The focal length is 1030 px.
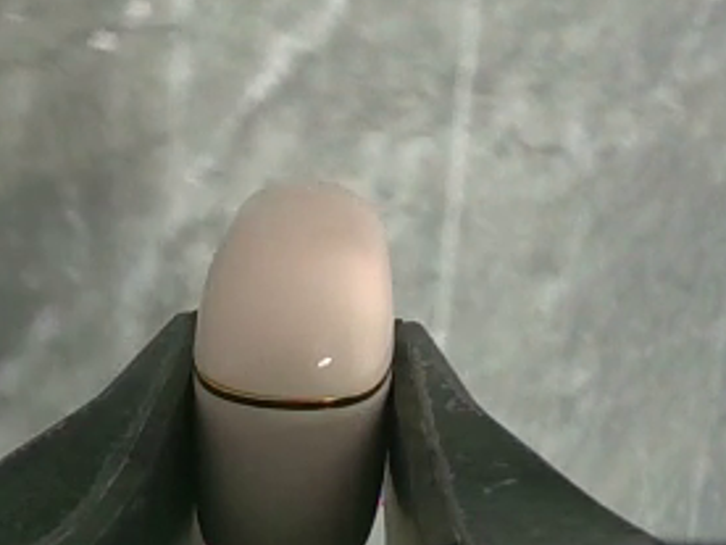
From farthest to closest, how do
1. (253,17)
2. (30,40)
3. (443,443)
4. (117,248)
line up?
(253,17)
(117,248)
(30,40)
(443,443)

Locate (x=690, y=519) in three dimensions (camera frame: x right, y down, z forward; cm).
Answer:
(14.6, 11.0, 46.9)

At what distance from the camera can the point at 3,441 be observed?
0.189m

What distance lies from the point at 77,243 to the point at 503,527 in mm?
136

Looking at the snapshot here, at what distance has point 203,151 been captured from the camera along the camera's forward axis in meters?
0.219

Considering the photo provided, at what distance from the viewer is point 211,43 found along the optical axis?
0.217m

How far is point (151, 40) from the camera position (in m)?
0.205

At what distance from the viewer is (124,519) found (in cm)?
8.3

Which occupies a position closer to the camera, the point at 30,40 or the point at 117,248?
the point at 30,40

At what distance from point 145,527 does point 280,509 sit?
0.075ft

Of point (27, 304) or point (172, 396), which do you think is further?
point (27, 304)

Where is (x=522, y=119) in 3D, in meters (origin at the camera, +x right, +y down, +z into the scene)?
(0.049, -0.048, 0.319)

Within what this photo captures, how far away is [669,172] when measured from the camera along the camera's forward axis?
411 millimetres

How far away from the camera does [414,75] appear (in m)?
0.274

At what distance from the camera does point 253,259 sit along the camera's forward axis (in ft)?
0.380

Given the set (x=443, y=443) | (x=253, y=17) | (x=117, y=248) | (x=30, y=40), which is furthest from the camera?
(x=253, y=17)

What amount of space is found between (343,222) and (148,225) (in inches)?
3.81

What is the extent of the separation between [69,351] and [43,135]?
0.042 metres

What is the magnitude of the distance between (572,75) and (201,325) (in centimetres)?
25.2

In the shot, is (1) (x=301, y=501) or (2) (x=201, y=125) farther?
(2) (x=201, y=125)

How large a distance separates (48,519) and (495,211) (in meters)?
0.244

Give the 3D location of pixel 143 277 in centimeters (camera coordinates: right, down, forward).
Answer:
(-4.5, 0.1, 21.0)

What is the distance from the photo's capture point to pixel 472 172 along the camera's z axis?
0.301 metres
